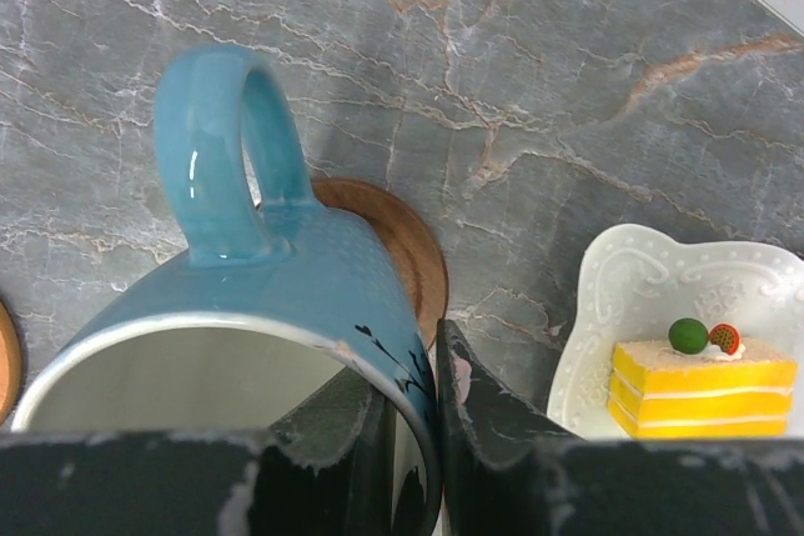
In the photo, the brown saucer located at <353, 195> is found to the left of the gripper.
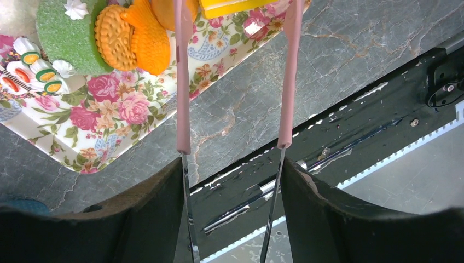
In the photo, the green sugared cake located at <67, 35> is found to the left of the gripper.
